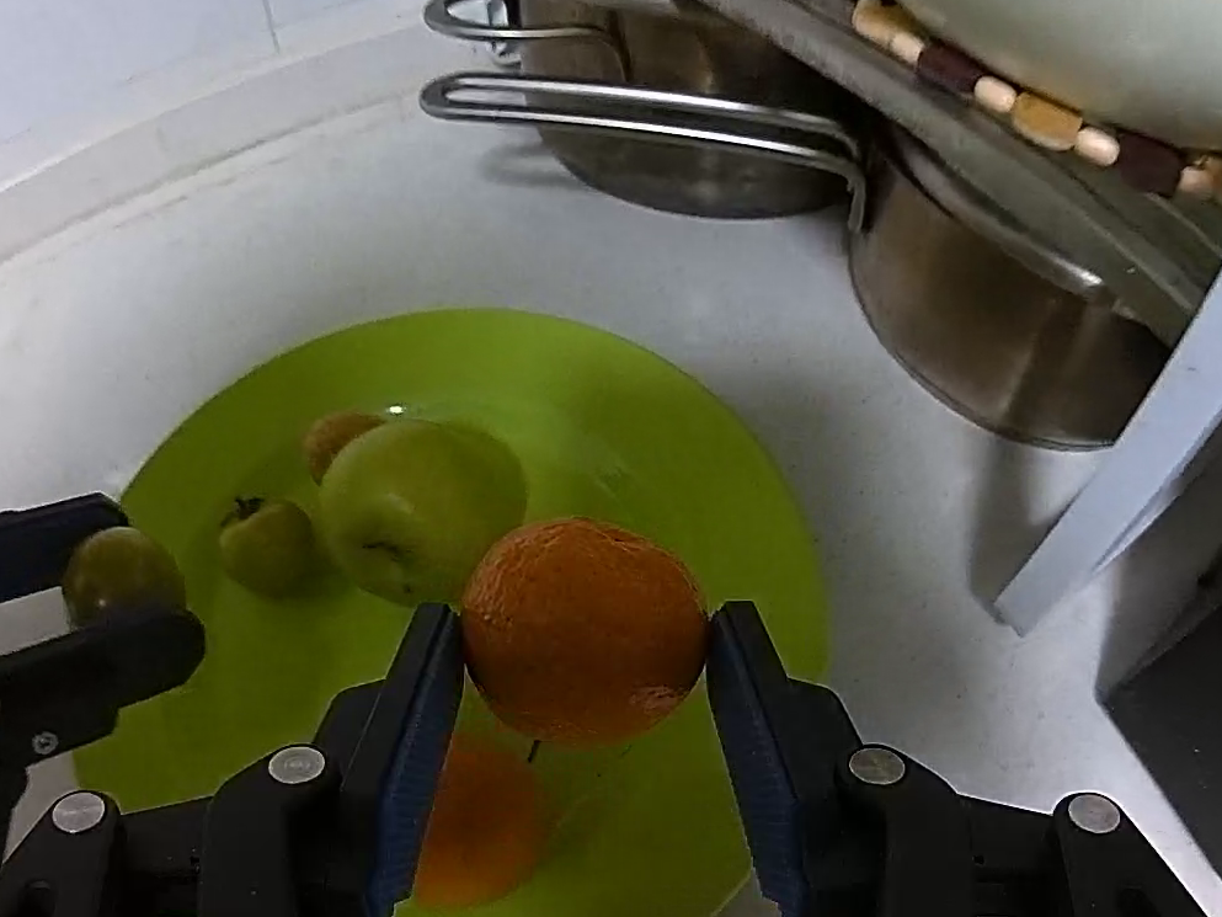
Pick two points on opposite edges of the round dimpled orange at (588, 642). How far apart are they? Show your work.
Physical span ≈ 3.7 cm
Edge pixels: (568, 517), (605, 746)
Apparent span = √((605 - 568)² + (746 - 517)²) = 232 px
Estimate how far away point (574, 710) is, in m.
0.107
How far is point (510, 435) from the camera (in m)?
0.245
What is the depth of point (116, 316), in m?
0.310
